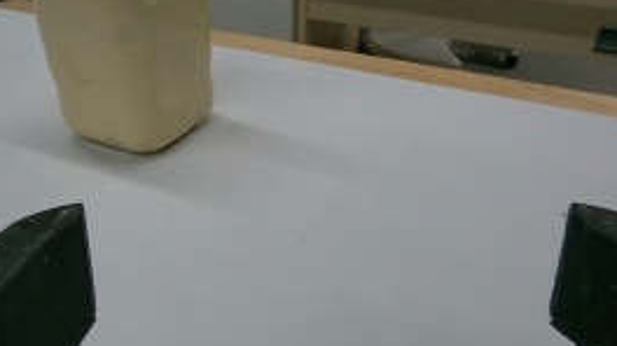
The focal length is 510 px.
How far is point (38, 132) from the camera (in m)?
0.354
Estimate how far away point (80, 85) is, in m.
0.304
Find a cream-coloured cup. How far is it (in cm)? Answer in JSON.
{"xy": [122, 10], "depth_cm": 26.5}
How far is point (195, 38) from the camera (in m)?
0.312
